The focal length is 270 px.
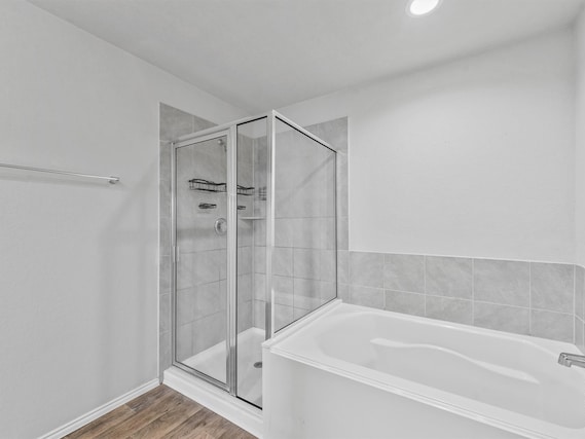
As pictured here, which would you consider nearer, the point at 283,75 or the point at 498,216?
the point at 498,216

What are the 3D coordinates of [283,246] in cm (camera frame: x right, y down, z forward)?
(-6, 18, 178)

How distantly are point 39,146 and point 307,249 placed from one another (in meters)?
1.72

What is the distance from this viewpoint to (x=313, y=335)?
171 centimetres

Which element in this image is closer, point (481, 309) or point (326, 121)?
point (481, 309)

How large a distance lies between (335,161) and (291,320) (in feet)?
4.51

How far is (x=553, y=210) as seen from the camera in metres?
1.62

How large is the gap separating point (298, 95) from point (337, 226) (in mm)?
1256

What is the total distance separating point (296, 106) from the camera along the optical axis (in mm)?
2646

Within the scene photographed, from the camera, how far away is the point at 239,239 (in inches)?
71.8

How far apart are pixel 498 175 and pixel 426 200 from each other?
0.46 meters

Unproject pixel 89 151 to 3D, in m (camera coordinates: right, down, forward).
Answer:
(-1.26, -0.42, 1.71)

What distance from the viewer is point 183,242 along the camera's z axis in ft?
6.92

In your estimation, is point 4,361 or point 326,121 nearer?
point 4,361

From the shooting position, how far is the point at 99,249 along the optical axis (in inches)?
68.5

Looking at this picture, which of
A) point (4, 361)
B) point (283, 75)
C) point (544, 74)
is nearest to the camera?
point (4, 361)

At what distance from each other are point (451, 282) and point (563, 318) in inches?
23.6

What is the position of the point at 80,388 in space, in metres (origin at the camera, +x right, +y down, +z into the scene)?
(-1.27, 1.01, 1.65)

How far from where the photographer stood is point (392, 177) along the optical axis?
84.5 inches

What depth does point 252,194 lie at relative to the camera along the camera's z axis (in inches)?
70.1

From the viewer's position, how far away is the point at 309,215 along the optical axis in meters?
2.06

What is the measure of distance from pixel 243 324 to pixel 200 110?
71.6 inches

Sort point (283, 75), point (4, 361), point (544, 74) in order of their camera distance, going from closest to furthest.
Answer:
1. point (4, 361)
2. point (544, 74)
3. point (283, 75)
